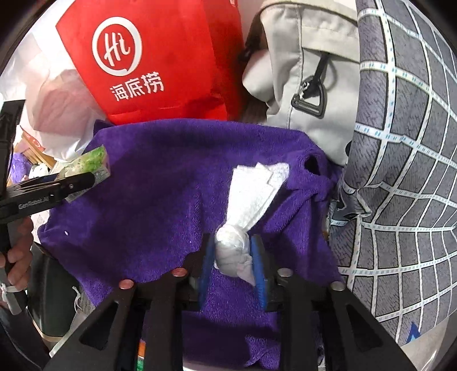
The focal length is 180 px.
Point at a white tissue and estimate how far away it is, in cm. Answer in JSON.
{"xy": [254, 187], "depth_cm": 11.9}
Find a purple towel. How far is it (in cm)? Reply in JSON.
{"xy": [135, 227], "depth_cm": 16.5}
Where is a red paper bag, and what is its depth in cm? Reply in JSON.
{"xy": [150, 59], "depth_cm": 13.0}
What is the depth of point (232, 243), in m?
0.104
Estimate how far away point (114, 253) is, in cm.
15.1
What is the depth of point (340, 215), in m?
0.122
